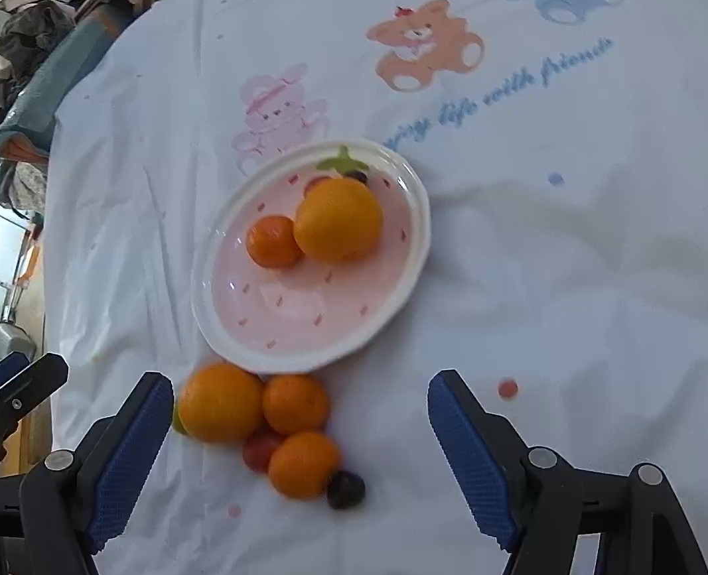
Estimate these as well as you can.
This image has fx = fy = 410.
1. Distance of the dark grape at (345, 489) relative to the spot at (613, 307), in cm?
18.2 centimeters.
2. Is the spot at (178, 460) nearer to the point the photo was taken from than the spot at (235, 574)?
No.
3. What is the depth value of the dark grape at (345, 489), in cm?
21.7 centimeters.
